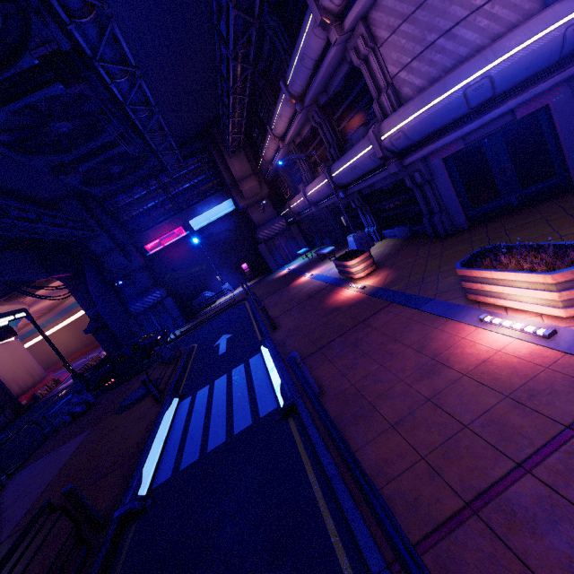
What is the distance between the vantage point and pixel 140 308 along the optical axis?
24.8 metres

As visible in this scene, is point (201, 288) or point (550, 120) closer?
point (550, 120)

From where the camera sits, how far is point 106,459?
8461mm

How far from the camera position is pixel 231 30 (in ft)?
33.0

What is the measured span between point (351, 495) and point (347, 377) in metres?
2.49

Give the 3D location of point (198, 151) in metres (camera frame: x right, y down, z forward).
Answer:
(-7.58, -11.65, 24.61)

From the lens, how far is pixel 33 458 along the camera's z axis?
12.3 m

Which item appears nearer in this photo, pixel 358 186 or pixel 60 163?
pixel 358 186

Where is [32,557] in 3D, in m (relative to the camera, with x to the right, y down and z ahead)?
(-3.93, 4.18, 4.44)

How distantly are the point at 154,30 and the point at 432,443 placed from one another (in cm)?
1663

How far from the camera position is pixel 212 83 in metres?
17.4

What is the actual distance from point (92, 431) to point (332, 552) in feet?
38.9

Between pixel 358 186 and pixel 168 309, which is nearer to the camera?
pixel 358 186

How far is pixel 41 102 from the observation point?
11.3 metres

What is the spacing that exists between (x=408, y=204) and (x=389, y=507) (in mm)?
11842

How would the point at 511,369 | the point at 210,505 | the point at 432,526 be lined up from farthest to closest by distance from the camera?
the point at 210,505
the point at 511,369
the point at 432,526

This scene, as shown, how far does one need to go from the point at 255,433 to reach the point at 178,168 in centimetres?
1881

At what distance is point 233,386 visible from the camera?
8992mm

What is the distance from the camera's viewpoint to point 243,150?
24078 millimetres

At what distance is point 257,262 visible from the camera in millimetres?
29547

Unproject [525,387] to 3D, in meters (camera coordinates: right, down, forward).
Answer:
(3.14, 1.33, 3.78)

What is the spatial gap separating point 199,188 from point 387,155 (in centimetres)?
2082

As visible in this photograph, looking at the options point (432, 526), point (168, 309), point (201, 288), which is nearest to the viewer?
point (432, 526)
